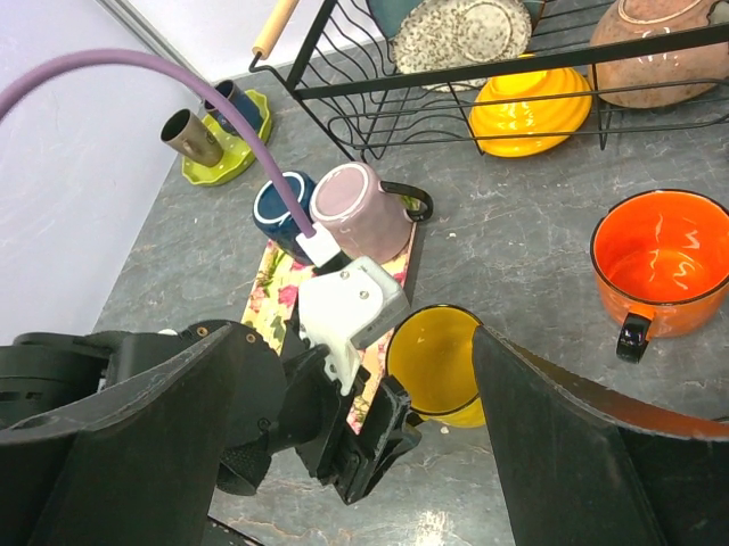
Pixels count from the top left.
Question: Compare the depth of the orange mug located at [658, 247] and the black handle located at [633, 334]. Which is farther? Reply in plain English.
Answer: In this photo, of the orange mug located at [658, 247] and the black handle located at [633, 334], the more distant one is the orange mug.

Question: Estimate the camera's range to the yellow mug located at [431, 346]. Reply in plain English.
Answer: In this image, the depth of the yellow mug located at [431, 346] is roughly 15.5 inches.

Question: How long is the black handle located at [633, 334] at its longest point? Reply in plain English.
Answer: Measured along its longest side, the black handle located at [633, 334] is about 1.3 inches.

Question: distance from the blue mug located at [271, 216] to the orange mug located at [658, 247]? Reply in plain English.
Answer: The distance from the blue mug located at [271, 216] to the orange mug located at [658, 247] is 14.7 inches.

